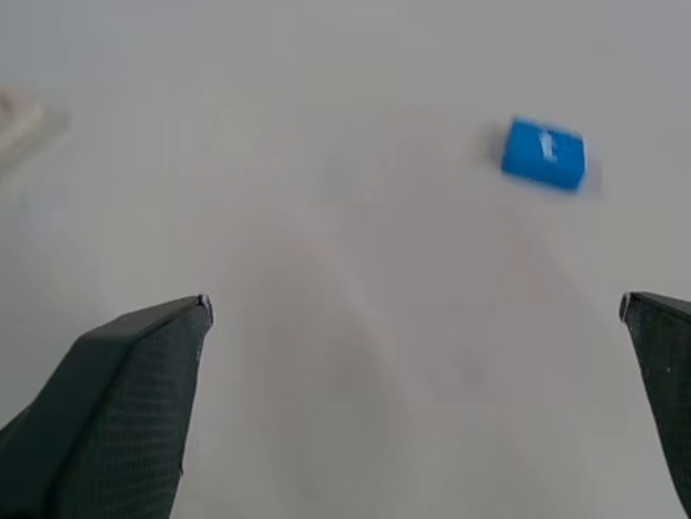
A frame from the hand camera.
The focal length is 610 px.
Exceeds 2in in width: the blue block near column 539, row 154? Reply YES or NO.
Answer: NO
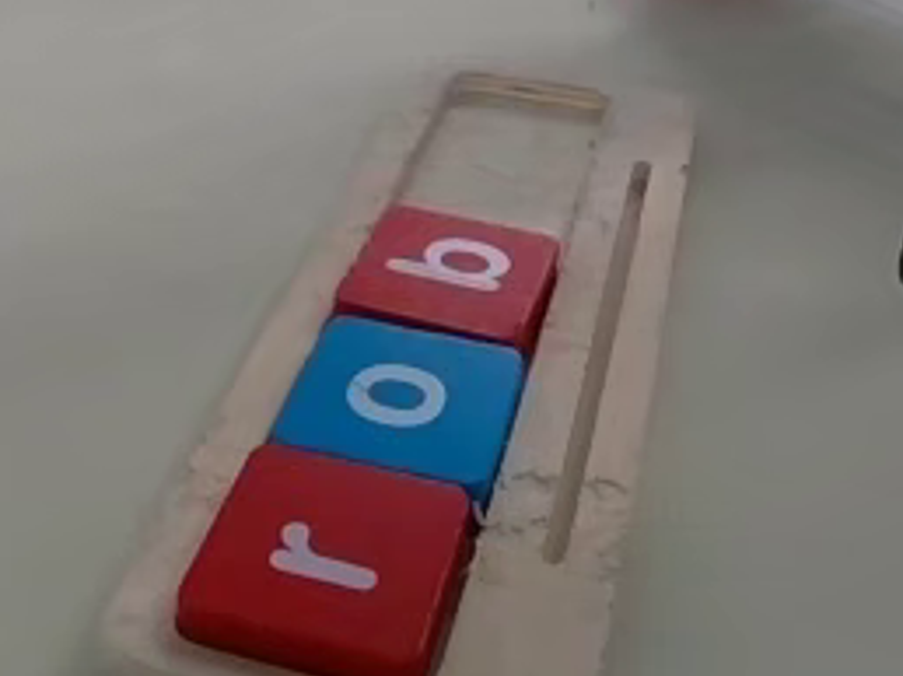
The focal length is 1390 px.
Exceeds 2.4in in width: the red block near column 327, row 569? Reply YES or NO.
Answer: NO
